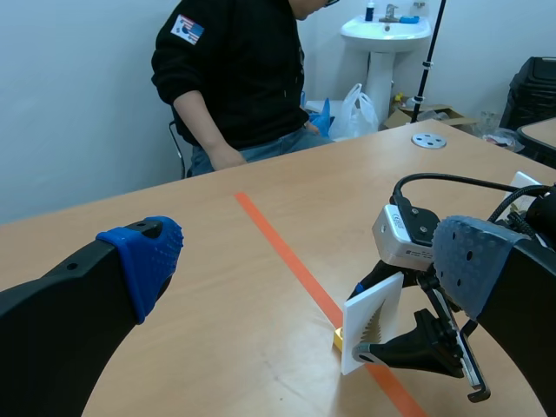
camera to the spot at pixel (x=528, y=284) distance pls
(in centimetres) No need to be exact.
About 8 cm from the camera.
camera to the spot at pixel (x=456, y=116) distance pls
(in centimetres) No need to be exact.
About 221 cm from the camera.
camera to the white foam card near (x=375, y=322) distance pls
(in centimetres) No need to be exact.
About 30 cm from the camera.
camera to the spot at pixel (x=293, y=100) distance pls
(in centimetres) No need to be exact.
About 101 cm from the camera.
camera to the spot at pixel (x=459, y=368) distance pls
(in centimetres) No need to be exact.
About 23 cm from the camera.
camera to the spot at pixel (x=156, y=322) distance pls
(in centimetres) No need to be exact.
About 39 cm from the camera.
